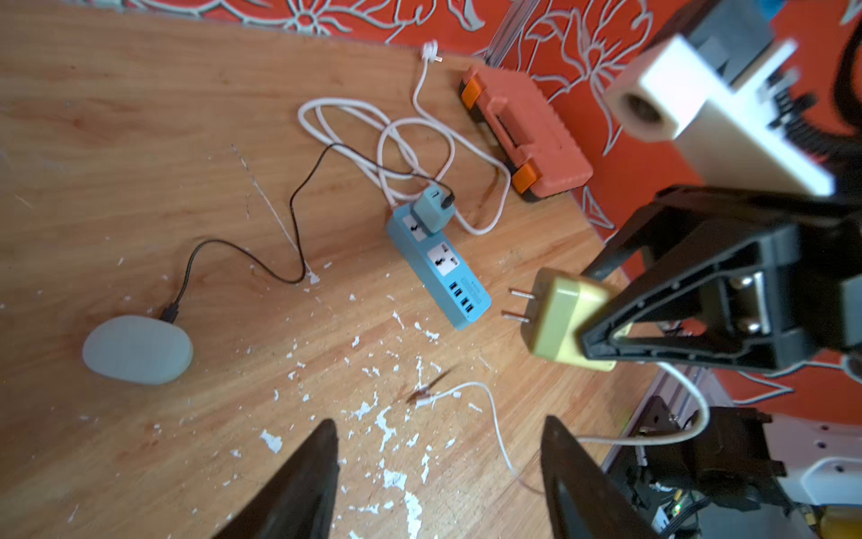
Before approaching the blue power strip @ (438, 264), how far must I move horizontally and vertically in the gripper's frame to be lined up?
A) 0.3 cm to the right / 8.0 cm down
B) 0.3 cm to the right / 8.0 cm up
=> A
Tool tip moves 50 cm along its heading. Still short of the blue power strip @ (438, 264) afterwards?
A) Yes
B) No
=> B
